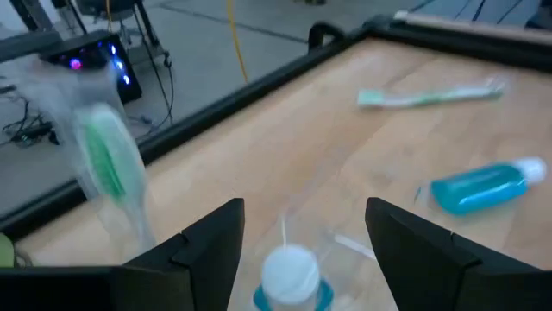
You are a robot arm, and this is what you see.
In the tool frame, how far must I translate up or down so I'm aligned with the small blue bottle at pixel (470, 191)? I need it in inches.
Down: 1.7 inches
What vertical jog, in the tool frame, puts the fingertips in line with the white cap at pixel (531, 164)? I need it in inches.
Down: 1.1 inches
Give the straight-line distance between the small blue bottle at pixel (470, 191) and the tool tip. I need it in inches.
About 7.1 inches
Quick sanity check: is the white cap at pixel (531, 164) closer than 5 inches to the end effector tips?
No
